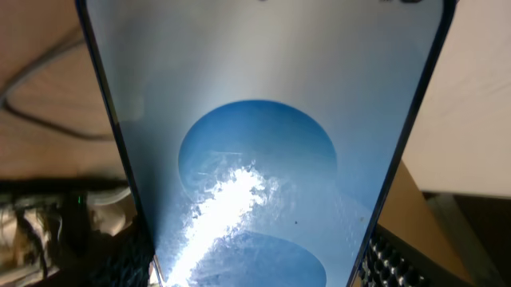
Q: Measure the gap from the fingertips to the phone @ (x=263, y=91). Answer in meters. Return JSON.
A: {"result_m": 0.056}
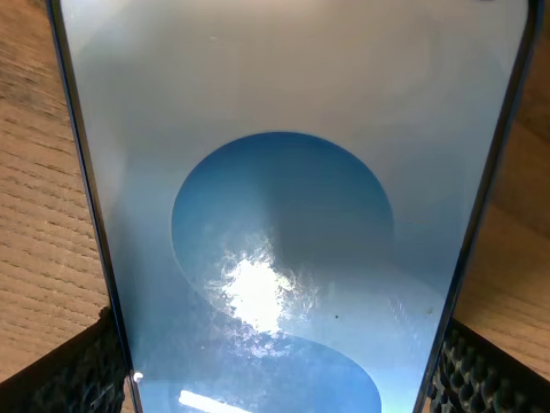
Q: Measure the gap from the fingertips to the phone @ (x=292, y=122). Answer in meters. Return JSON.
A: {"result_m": 0.056}
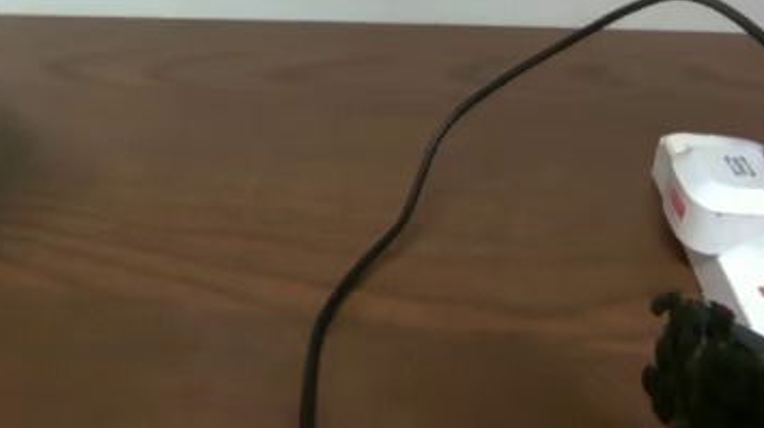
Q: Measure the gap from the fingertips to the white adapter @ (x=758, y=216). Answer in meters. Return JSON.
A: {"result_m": 0.279}
